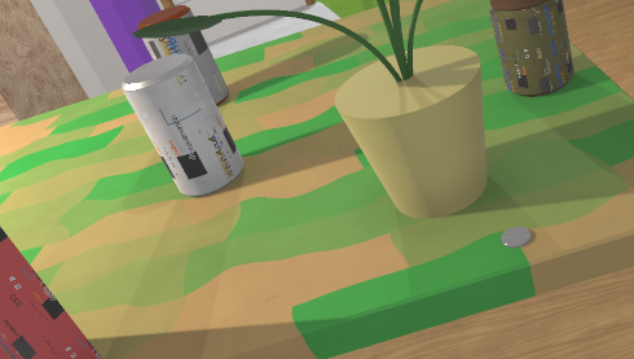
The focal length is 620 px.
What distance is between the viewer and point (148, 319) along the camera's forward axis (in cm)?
47.7

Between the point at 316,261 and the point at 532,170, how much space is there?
0.18 meters

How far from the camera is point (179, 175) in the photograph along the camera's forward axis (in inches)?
23.54

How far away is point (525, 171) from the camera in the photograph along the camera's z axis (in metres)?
0.45

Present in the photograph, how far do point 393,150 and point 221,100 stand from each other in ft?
1.42

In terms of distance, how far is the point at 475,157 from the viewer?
0.43 meters

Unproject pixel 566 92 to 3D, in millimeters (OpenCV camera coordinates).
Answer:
(224, -78, 529)

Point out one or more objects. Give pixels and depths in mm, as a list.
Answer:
- coin [516,237]: 396 mm
- jar [531,33]: 503 mm
- can [184,125]: 568 mm

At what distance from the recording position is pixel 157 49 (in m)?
0.76

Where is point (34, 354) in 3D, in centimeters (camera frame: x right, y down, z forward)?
(-17.2, 10.7, 41.8)

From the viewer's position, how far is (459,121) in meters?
0.40

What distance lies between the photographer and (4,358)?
431mm

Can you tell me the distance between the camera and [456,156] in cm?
41.5

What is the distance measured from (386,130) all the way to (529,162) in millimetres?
136

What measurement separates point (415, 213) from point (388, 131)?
0.08 meters
